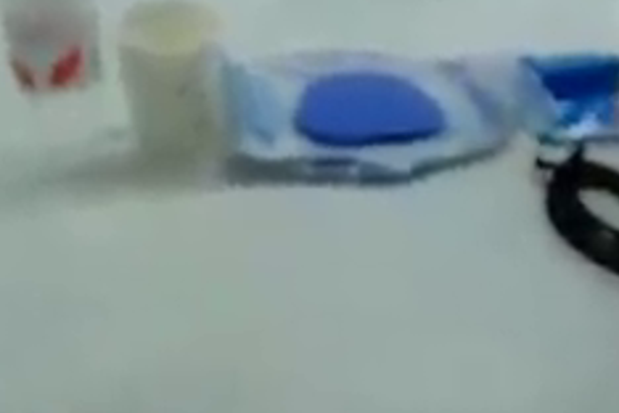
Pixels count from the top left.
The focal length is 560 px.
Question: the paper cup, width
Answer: 2.3 inches

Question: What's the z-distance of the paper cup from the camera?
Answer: 12.4 inches

